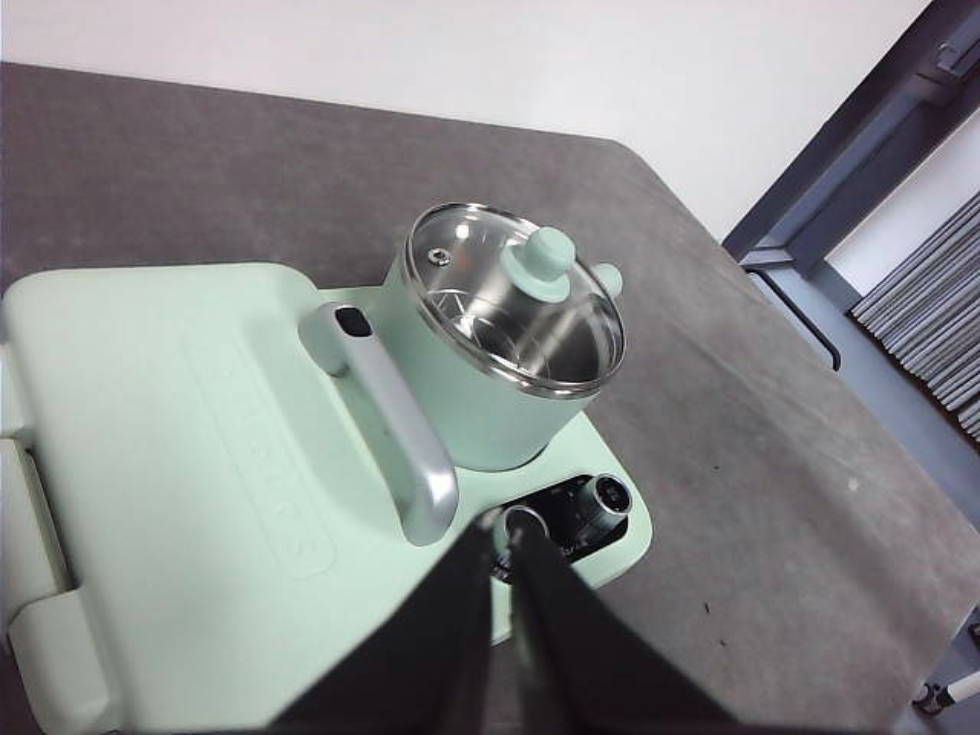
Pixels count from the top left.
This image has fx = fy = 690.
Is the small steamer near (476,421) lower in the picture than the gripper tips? no
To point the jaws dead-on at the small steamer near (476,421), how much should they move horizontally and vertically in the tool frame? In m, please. left: 0.015 metres; down: 0.101 metres
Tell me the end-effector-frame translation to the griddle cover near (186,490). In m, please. left: 0.141 metres; down: 0.088 metres; forward: 0.166 metres
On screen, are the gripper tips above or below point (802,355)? below
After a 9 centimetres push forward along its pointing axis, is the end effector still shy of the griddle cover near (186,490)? yes
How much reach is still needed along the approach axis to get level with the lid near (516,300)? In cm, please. 31.5 centimetres
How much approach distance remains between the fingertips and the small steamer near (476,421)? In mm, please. 266 millimetres
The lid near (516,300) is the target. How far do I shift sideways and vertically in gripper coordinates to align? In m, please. right: 0.009 metres; down: 0.041 metres
